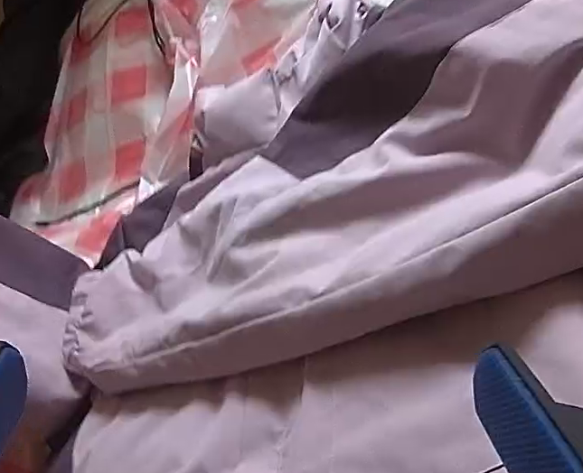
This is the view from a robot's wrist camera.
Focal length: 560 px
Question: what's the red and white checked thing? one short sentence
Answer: It looks like a shiny, see-through plastic sheet or bag with a check pattern.

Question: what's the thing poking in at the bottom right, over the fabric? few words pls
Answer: a blue gripper finger

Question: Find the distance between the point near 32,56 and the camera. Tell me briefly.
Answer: Around 80.8 centimeters.

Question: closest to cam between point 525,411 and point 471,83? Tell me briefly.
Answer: The closer one is point 525,411.

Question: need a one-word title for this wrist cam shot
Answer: Laundry

